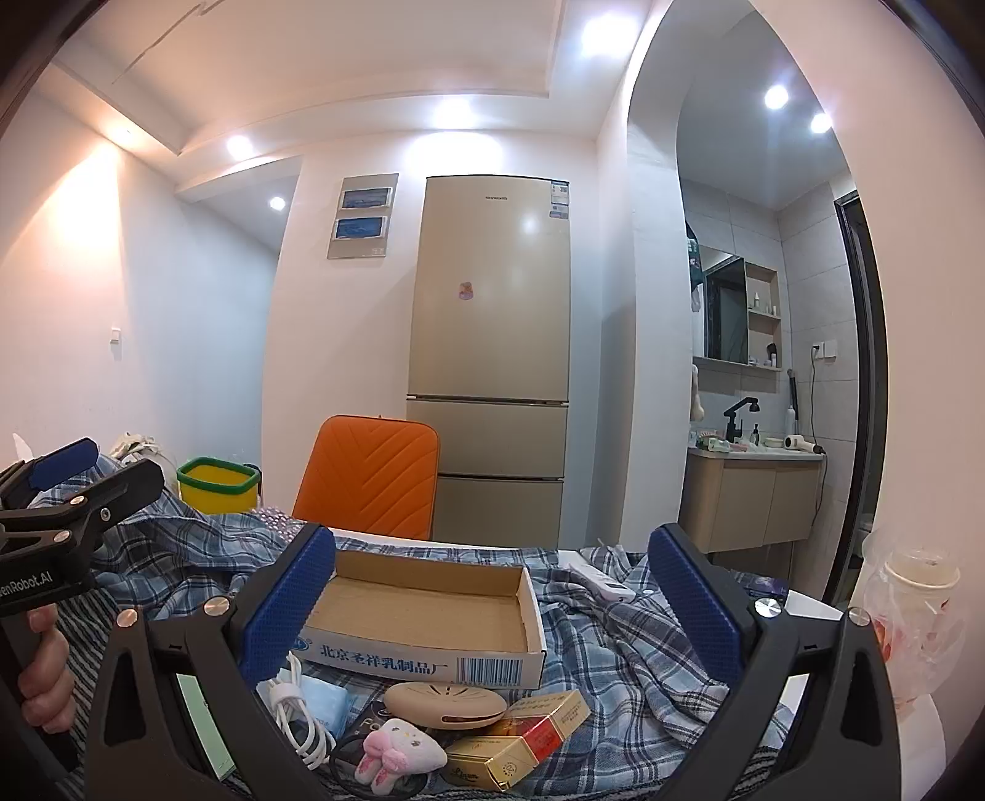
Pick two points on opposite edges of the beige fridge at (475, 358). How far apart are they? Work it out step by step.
Physical span ≈ 51.1 cm
Edge pixels: (410, 355), (568, 364)
Apparent span = √((568 - 410)² + (364 - 355)²) = 158 px
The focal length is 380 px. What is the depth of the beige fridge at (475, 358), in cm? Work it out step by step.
Depth = focal length × physical span / apparent span = 380 × 51.1 / 158 = 122.9 cm
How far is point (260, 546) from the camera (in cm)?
40.6
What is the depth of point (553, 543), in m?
1.22
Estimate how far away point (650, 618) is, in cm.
30.2
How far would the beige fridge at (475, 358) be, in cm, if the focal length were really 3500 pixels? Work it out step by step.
Depth = focal length × physical span / apparent span = 3500 × 51.1 / 158 = 1132.0 cm
